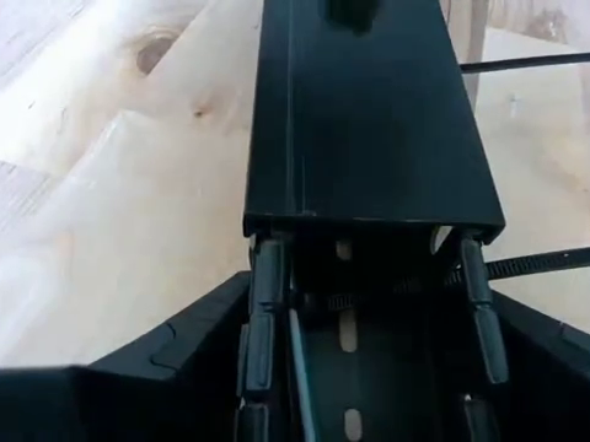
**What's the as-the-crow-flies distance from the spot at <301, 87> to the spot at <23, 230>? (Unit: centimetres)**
11.6 cm

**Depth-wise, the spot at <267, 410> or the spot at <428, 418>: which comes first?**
the spot at <267, 410>

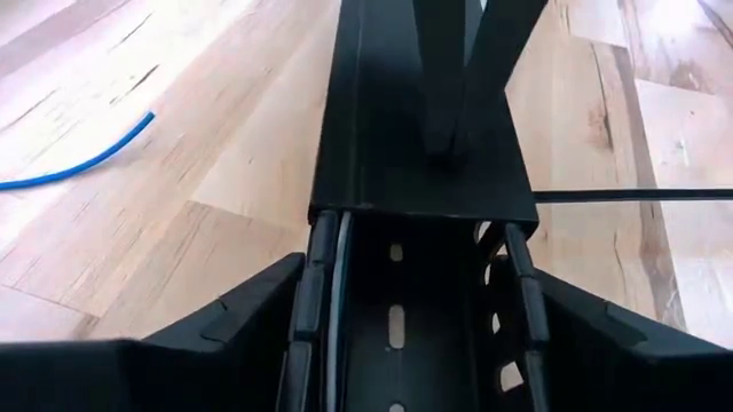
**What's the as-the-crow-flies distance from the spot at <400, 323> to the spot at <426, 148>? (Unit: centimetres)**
4.9 cm

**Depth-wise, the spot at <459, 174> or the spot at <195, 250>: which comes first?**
the spot at <459, 174>

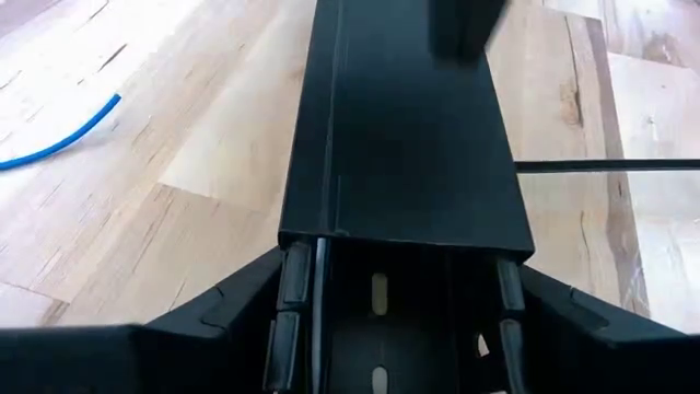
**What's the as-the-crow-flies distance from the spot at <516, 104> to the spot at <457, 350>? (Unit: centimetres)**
11.9 cm

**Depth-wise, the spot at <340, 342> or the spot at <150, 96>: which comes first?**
the spot at <340, 342>

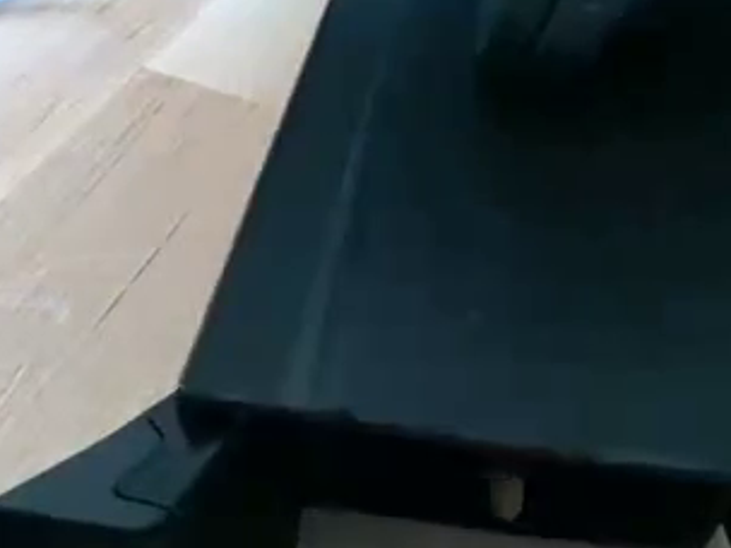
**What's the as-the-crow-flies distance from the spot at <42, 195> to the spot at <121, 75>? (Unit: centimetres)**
3.2 cm

